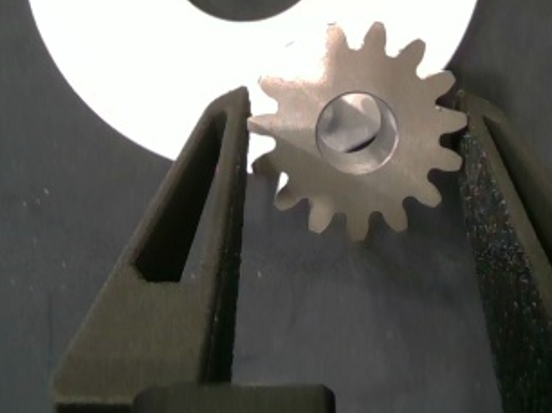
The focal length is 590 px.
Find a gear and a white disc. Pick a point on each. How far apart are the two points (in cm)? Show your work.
Gear: at (367, 156), depth ≈ 11.3 cm
White disc: at (150, 56), depth ≈ 17.5 cm
Difference in the image plane ≈ 6.4 cm
Depth difference = 17.5 - 11.3 = 6.2 cm
Total distance = √(difference in the image plane² + depth difference²) = √(6.4² + 6.2²) = 8.9 cm
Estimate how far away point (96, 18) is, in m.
0.18
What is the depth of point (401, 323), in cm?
17.9
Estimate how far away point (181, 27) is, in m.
0.17
